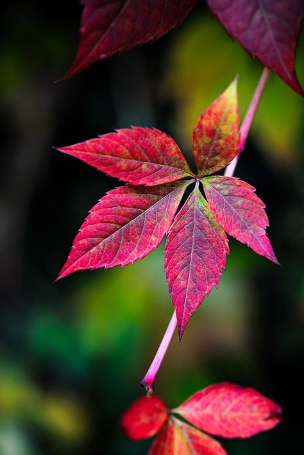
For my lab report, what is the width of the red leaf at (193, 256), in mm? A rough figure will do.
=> ~27 millimeters
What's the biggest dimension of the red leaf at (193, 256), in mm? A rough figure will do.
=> ~69 millimeters
